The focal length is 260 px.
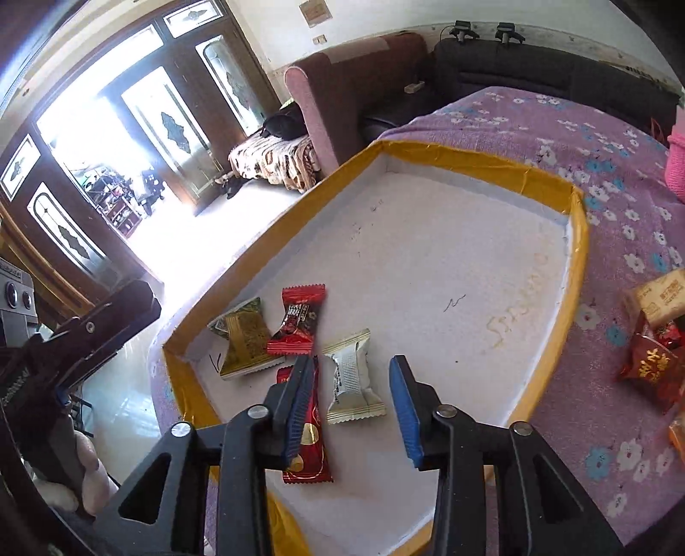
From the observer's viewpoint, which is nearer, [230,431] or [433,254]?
[230,431]

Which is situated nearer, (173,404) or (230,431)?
(230,431)

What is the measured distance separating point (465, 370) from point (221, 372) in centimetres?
17.3

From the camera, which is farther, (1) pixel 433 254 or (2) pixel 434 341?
(1) pixel 433 254

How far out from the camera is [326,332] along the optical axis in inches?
7.56

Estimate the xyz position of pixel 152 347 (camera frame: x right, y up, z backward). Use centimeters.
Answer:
(-24.0, -6.5, -25.0)

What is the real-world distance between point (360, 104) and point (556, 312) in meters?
1.399

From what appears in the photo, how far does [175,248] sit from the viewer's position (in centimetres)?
223.7

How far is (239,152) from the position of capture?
205.6 centimetres

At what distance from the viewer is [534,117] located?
300 mm

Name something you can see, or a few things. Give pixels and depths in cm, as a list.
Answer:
- small red candy (300, 320): 18.9 cm
- gold-green packet (245, 337): 18.5 cm
- white-silver packet (352, 379): 14.5 cm
- long red bar (311, 445): 13.5 cm

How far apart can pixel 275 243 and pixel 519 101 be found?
565mm

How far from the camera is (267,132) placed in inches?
66.41

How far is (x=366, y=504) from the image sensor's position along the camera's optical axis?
0.379 feet

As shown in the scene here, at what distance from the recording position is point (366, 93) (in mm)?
1084

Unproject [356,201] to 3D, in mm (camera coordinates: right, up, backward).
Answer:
(8, 99, -270)

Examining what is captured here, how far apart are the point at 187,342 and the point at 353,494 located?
18.5 cm

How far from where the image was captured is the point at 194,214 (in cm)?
254.5
